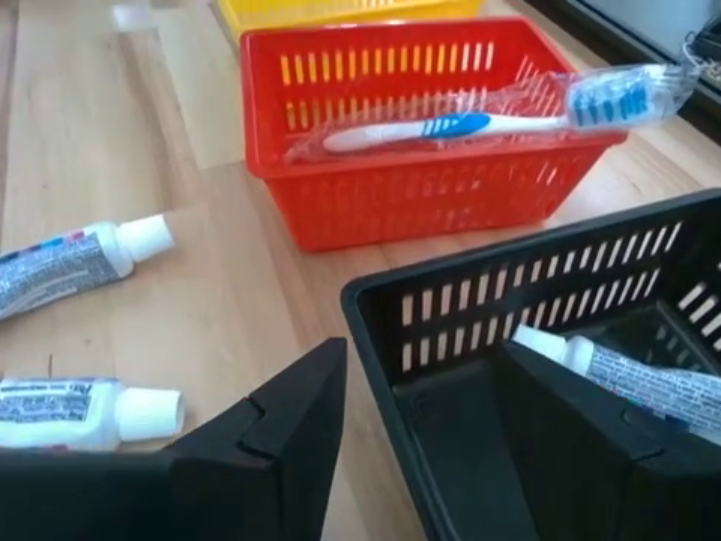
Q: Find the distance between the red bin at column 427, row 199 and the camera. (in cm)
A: Estimated at 20 cm.
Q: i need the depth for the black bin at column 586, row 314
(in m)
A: I'd say 0.19 m.
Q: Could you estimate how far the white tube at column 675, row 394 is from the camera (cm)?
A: 16 cm, roughly.
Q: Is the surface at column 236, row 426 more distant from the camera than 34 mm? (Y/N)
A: Y
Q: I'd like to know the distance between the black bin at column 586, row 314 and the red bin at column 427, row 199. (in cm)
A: The distance is about 8 cm.
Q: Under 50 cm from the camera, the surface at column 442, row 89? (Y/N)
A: Y
